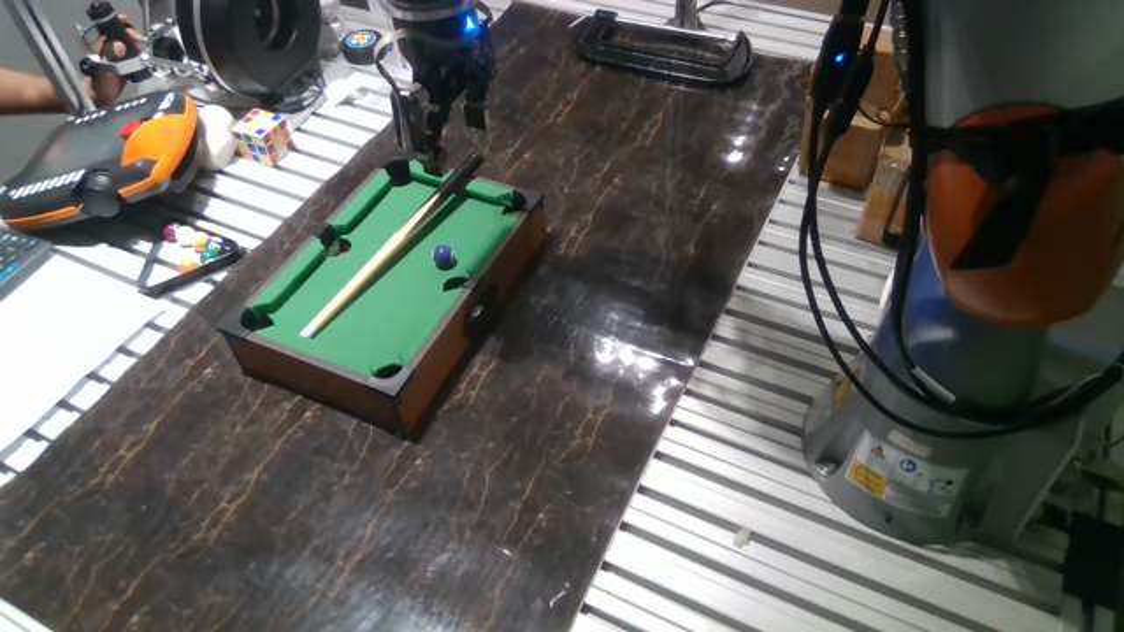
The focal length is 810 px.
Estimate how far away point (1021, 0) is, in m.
0.437
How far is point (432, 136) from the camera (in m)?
0.768
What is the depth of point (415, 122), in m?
0.734
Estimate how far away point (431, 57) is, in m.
0.721
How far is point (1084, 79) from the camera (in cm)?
44.2
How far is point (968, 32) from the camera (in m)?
0.461
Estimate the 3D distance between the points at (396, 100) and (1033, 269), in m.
0.524
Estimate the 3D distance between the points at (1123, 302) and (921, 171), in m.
0.144
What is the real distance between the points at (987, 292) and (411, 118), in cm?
49.1
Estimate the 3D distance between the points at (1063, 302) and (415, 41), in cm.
54.0
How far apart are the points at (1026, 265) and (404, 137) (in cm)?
52.6
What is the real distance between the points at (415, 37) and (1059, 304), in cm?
53.9
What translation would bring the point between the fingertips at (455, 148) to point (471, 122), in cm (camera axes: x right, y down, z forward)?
1.4, -3.3, 2.4
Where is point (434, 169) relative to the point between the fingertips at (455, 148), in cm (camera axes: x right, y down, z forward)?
-1.6, 2.9, -3.8
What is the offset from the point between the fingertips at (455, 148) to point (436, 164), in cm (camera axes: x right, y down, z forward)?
-1.3, 2.4, -4.2
